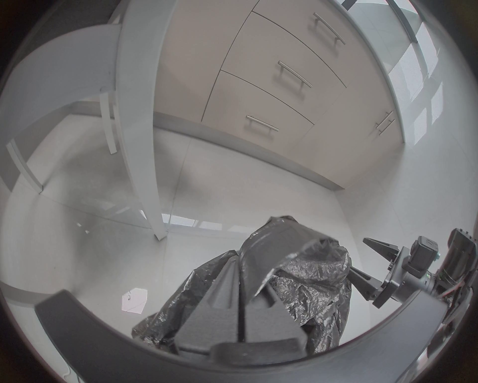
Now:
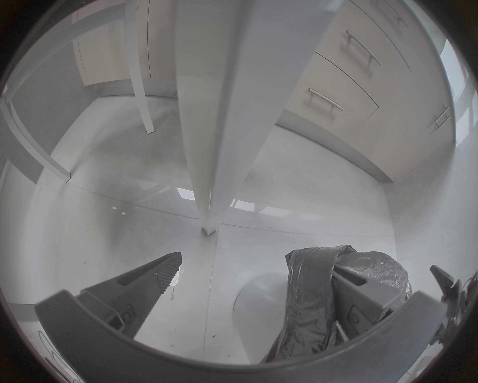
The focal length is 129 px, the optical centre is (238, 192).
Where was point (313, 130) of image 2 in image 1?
[258, 150]
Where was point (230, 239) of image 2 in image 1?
[177, 245]
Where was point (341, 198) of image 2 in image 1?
[286, 206]
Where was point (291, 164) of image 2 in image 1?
[236, 180]
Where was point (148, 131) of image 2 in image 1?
[111, 151]
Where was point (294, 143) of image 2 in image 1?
[241, 162]
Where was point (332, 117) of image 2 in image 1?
[271, 138]
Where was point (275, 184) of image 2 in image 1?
[219, 198]
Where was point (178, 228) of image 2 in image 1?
[133, 236]
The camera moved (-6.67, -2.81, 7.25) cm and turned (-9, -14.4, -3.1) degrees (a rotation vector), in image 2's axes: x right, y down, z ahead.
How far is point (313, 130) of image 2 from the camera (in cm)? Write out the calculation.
Match in image 1: (258, 150)
Lens distortion: too large to triangulate
Depth by eye ≈ 52.1 cm
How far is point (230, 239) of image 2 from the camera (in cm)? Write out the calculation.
Match in image 1: (177, 245)
Lens distortion: too large to triangulate
Depth by eye ≈ 29.6 cm
